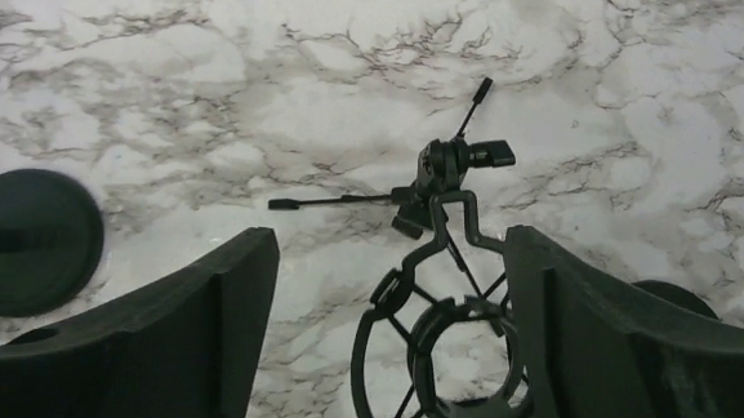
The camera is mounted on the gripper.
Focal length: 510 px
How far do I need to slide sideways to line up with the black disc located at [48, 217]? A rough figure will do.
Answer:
Left: 26 cm.
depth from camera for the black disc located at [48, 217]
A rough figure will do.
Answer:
37 cm.
